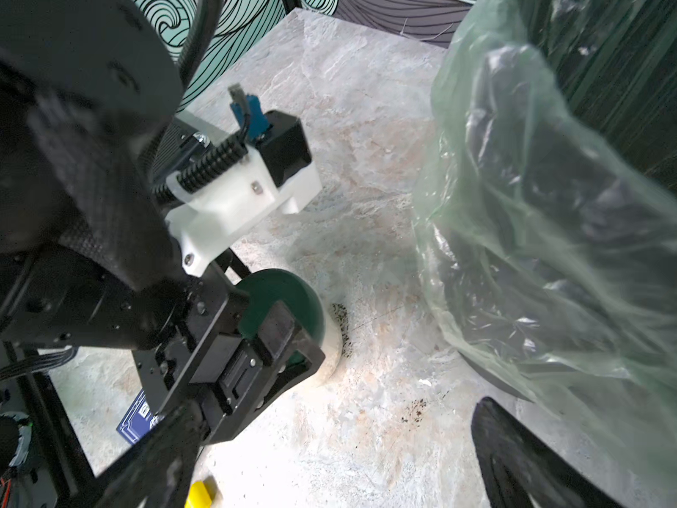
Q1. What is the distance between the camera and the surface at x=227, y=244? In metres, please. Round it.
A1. It's 0.14 metres away.

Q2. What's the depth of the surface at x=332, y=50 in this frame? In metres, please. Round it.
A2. Its depth is about 0.52 metres.

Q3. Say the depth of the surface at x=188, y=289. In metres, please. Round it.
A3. I'd estimate 0.14 metres.

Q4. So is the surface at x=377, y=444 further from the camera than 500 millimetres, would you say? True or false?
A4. False.

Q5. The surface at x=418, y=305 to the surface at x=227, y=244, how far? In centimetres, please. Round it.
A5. Estimated: 23 centimetres.

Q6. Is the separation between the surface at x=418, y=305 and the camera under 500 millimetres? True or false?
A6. True.

